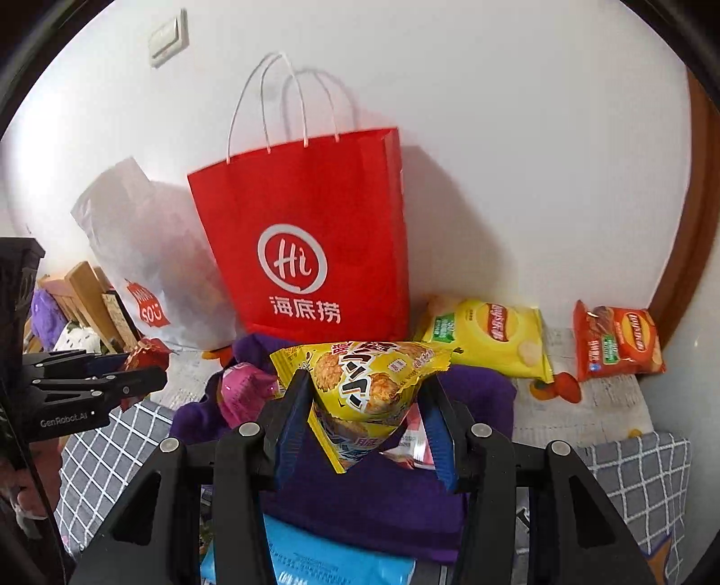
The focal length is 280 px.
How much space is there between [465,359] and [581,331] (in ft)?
0.643

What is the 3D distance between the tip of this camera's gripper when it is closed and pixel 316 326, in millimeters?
211

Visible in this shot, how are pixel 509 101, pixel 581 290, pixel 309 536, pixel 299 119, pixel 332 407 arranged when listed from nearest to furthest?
1. pixel 332 407
2. pixel 309 536
3. pixel 509 101
4. pixel 299 119
5. pixel 581 290

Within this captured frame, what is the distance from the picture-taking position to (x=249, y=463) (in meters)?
0.061

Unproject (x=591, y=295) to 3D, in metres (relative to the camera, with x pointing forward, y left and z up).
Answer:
(0.326, -0.350, 0.017)

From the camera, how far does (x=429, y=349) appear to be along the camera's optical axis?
4.56 inches

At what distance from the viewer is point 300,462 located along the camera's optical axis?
24.9cm

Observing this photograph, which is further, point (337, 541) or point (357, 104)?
point (357, 104)

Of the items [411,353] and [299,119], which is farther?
[299,119]

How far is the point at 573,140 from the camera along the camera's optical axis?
8.34 inches

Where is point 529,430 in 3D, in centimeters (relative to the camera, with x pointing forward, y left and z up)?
(24.8, -18.3, -13.9)

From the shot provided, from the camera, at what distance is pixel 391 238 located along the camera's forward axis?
9.17 inches

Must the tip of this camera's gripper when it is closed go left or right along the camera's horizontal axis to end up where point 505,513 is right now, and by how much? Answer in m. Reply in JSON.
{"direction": "right", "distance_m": 0.029}

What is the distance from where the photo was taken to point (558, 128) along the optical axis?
0.210m

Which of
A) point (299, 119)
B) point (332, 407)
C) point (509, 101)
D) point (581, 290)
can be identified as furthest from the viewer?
point (581, 290)

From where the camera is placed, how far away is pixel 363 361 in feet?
0.322

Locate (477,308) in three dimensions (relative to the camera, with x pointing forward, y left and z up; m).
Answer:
(0.351, -0.149, -0.003)

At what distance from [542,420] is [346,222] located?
0.997 feet

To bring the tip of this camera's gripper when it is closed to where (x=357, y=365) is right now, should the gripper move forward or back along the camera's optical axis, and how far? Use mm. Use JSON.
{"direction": "back", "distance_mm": 32}

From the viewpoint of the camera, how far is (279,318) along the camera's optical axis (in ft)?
1.127

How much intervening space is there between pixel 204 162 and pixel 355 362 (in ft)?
1.316

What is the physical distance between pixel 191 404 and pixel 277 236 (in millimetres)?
219

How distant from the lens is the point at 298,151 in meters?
0.202

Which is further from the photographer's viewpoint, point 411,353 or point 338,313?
point 338,313

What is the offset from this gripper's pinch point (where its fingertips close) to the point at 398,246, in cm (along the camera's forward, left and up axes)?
(12.7, -3.0, 9.3)

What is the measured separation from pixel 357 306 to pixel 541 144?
0.288m

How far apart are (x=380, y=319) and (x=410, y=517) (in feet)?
0.670
